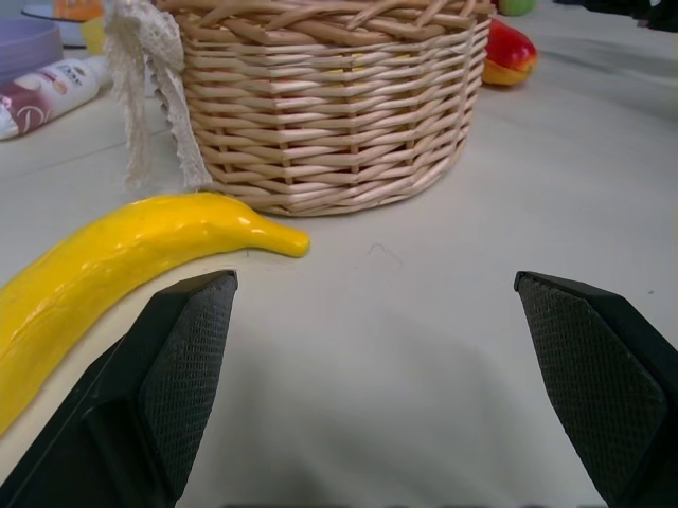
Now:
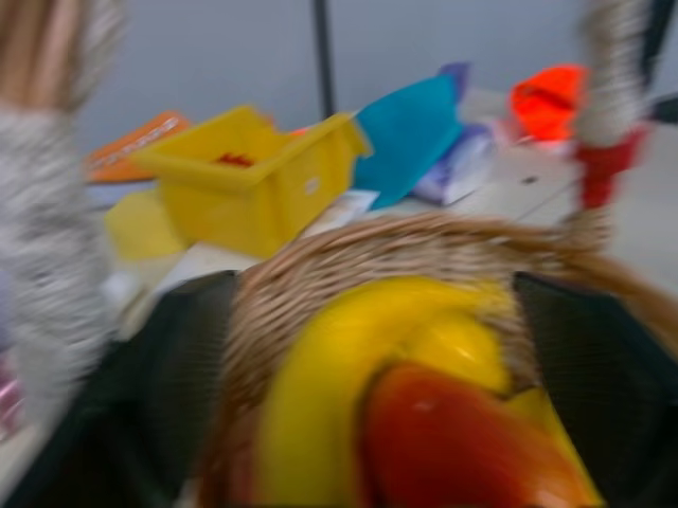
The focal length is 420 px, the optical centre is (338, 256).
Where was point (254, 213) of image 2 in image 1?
out of view
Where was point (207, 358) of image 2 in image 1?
on the gripper
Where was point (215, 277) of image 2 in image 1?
on the gripper
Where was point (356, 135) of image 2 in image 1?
out of view
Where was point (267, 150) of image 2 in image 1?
out of view
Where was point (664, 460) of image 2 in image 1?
on the gripper
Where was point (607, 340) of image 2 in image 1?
on the gripper
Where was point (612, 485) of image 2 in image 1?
on the gripper
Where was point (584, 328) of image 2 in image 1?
on the gripper
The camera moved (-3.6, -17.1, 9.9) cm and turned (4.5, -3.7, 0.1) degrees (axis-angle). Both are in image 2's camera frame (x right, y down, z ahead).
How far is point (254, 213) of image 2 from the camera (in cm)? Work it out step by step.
In image 1: out of view, so can't triangulate
Estimated depth ≈ 29.0 cm
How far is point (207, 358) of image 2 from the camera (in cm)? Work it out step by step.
In image 1: it moves with the camera, so can't triangulate
Estimated depth ≈ 8.0 cm
